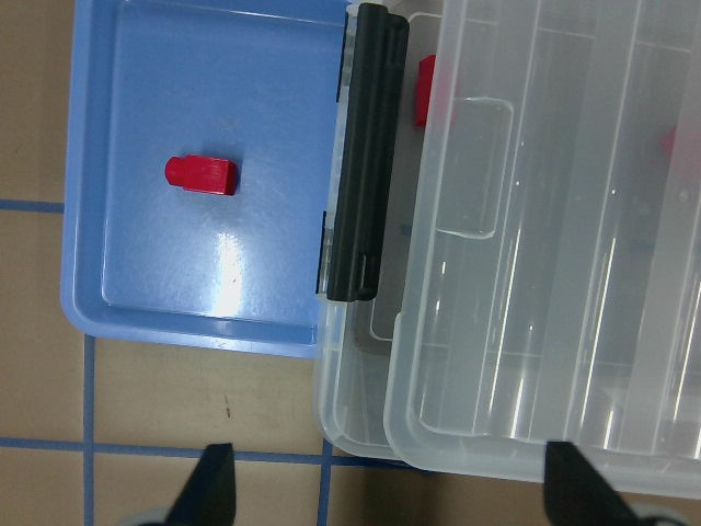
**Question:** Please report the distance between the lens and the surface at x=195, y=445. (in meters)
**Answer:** 0.507 meters

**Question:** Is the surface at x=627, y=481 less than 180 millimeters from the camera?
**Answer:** no

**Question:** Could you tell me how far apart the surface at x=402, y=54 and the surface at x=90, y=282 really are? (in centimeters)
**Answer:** 35.2 centimeters

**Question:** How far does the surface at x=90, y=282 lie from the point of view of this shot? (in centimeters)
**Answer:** 47.4 centimeters

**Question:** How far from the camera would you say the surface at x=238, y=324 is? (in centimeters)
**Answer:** 48.6 centimeters

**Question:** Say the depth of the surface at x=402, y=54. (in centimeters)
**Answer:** 31.5 centimeters

